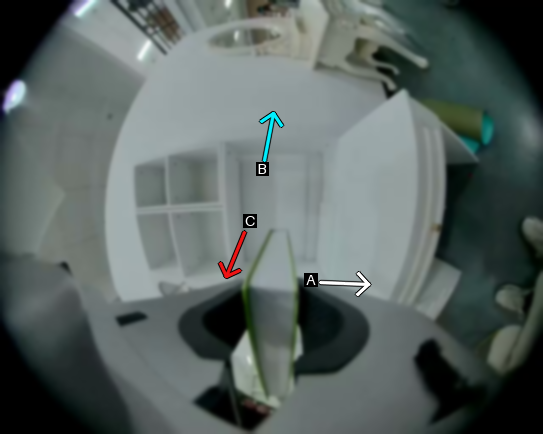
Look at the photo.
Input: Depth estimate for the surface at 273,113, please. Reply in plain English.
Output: Looks like 12.6 inches.
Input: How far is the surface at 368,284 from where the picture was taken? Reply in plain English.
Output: It's roughly 12.5 inches from the lens.
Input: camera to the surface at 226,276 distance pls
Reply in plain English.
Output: About 26.3 inches.
